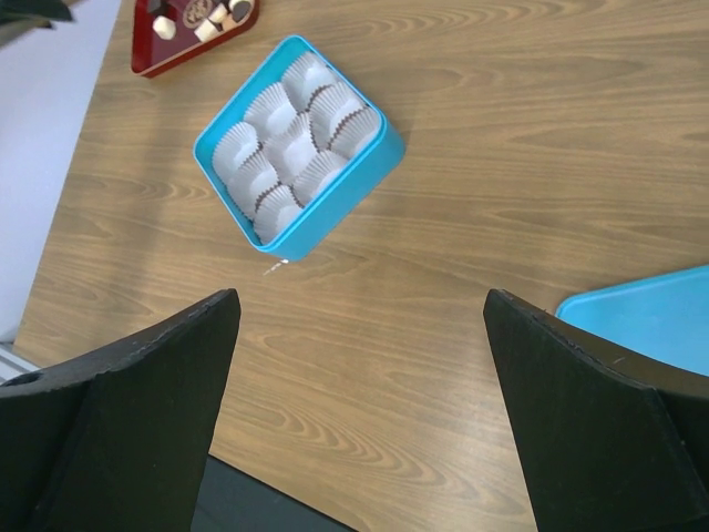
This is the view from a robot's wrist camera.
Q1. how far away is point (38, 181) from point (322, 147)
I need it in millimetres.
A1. 565 millimeters

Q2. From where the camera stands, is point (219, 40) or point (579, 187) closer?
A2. Point (579, 187)

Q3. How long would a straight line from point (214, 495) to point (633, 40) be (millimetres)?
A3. 605 millimeters

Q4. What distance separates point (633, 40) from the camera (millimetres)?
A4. 373 millimeters

